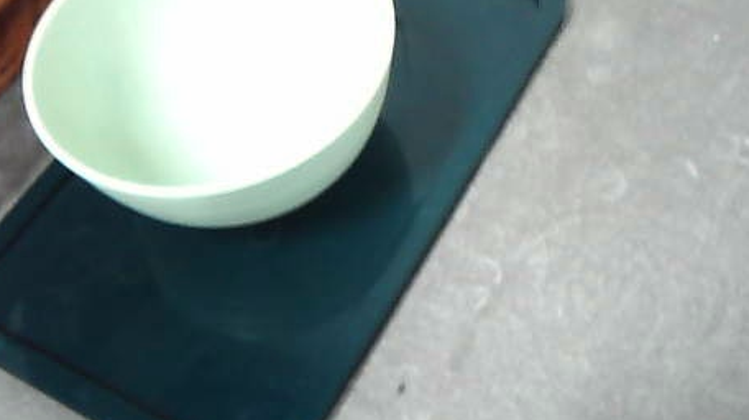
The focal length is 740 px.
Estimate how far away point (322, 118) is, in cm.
30.6
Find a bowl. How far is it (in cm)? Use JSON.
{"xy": [204, 79], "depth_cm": 31.9}
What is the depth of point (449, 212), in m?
0.29
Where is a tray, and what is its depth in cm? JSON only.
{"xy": [212, 346], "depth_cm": 27.8}
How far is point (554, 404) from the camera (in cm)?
26.0
